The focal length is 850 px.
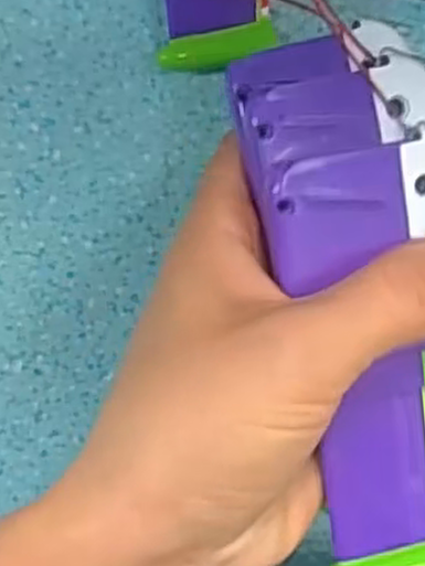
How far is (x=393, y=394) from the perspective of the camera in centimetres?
22.6

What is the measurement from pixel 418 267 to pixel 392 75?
5.7 cm

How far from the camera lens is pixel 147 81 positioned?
27.4cm

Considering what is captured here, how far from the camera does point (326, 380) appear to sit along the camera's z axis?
0.613 feet

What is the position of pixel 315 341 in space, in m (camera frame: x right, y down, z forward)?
(0.022, 0.013, 0.186)

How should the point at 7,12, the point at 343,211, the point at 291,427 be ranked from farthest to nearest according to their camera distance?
the point at 7,12, the point at 343,211, the point at 291,427

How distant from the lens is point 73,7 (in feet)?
0.879

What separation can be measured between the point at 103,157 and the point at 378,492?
0.440 ft

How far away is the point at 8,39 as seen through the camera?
0.267 m

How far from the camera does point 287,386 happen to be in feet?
0.603

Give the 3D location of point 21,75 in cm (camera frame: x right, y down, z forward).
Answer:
(-6.1, -6.6, 26.9)

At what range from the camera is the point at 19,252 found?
278mm

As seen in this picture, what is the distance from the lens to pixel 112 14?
26.9cm

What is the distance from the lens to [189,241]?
0.223 metres

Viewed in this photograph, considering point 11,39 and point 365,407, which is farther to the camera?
point 11,39

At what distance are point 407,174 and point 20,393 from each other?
0.492 ft

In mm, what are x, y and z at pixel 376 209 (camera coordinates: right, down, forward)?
(40, -18, 210)

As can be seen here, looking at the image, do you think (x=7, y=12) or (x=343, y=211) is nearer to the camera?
(x=343, y=211)

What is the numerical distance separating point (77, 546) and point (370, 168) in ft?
0.376

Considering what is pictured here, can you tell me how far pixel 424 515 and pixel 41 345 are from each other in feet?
0.436

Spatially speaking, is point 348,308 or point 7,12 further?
point 7,12

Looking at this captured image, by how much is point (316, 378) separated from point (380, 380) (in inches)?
1.75

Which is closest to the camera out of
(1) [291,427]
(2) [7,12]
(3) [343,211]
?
(1) [291,427]
